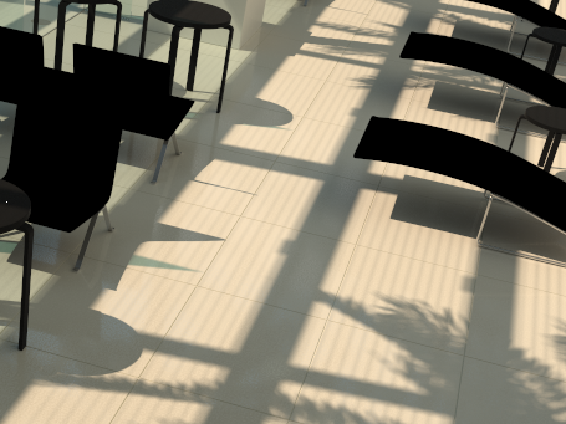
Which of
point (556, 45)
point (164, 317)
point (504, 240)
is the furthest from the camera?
point (556, 45)

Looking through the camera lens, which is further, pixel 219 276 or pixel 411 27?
pixel 411 27

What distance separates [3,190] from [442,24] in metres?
8.70

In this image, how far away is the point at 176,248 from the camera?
707 centimetres

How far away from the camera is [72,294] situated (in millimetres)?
6298

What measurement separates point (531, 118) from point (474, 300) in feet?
7.77

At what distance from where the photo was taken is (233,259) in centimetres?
707

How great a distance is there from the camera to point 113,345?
5873mm

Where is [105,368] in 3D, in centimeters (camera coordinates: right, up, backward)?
(-94, -82, -565)

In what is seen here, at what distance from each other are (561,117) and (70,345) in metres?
4.94

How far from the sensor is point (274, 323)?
641 cm

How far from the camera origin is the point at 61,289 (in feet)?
20.8

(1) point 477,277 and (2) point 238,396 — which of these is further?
(1) point 477,277

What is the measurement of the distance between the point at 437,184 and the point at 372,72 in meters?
2.69

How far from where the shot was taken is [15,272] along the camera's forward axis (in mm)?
6400

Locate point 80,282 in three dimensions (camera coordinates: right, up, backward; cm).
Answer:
(-121, -41, -643)

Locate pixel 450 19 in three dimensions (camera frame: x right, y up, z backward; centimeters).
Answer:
(193, 220, -1370)

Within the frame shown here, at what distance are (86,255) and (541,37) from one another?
6240 millimetres

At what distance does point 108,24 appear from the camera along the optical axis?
445 inches

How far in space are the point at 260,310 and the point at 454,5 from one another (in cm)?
868

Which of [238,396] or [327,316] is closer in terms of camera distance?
[238,396]

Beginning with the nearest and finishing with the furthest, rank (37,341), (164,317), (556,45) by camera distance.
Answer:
(37,341) < (164,317) < (556,45)

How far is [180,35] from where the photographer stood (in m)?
11.3
